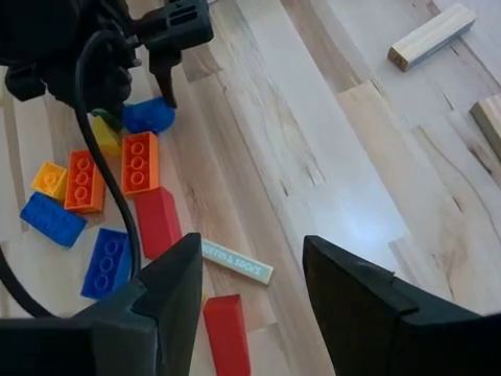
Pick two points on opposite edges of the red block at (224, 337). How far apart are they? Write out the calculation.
Physical size ~ 3.1 cm
Edge pixels: (208, 340), (245, 334)
Size in pixels = sqrt((245 - 208)**2 + (340 - 334)**2) = 37 px
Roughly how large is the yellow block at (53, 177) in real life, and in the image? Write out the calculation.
Physical size ~ 3.3 cm
Edge pixels: (46, 195), (59, 166)
Size in pixels = sqrt((59 - 46)**2 + (195 - 166)**2) = 32 px
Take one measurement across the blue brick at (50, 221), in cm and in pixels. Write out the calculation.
Physical size ~ 3.2 cm
Edge pixels: (43, 233), (61, 206)
Size in pixels = sqrt((61 - 43)**2 + (233 - 206)**2) = 32 px
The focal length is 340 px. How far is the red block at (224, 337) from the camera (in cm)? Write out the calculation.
Distance = focal length * physical size / size in pixels = 340 * 3.1 / 37 = 28.5 cm
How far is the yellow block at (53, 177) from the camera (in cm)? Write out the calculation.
Distance = focal length * physical size / size in pixels = 340 * 3.3 / 32 = 35.1 cm
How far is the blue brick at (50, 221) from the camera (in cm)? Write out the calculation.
Distance = focal length * physical size / size in pixels = 340 * 3.2 / 32 = 34.0 cm
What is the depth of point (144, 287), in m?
0.069
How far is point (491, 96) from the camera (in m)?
0.285
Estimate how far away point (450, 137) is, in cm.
29.7
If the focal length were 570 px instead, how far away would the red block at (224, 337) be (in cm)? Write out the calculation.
Distance = focal length * physical size / size in pixels = 570 * 3.1 / 37 = 47.8 cm
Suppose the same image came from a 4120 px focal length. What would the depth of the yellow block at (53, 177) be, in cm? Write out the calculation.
Distance = focal length * physical size / size in pixels = 4120 * 3.3 / 32 = 424.9 cm
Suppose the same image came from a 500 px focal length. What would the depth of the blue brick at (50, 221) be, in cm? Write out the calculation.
Distance = focal length * physical size / size in pixels = 500 * 3.2 / 32 = 50.0 cm
